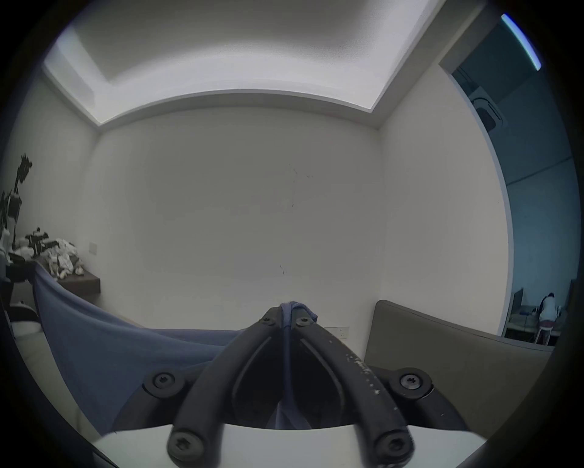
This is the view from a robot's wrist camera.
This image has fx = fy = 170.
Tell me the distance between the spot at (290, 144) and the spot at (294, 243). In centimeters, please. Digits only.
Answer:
69.1
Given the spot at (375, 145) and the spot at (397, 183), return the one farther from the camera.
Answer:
spot at (375, 145)
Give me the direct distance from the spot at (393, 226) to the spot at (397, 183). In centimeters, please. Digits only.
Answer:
29.1
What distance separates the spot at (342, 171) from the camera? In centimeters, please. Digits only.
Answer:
111.3
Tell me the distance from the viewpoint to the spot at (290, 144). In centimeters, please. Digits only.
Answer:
110.8
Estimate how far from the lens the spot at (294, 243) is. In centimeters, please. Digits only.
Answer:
102.3
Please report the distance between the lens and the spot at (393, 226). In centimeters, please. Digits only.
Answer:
100.8
